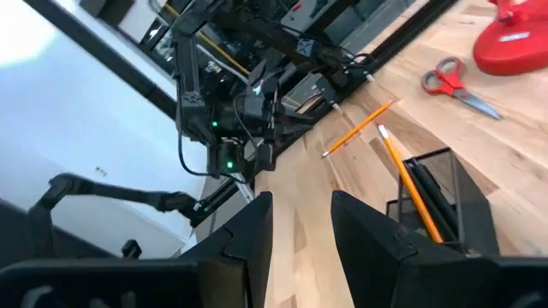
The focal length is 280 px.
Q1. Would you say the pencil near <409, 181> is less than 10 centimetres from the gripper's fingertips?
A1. No

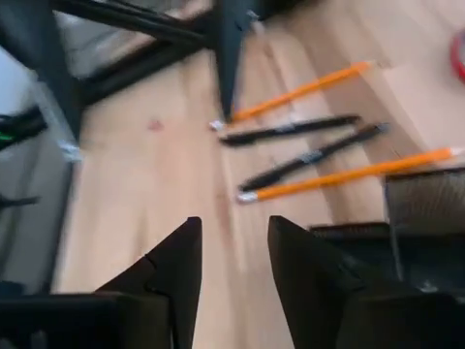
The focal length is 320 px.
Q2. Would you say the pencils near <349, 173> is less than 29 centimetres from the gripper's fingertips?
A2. Yes

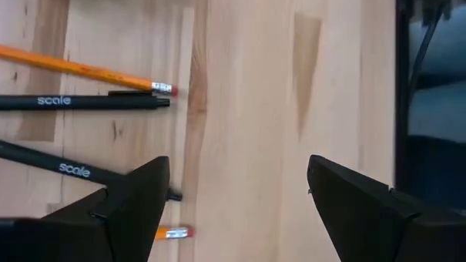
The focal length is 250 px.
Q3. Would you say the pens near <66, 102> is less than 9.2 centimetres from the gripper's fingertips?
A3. No

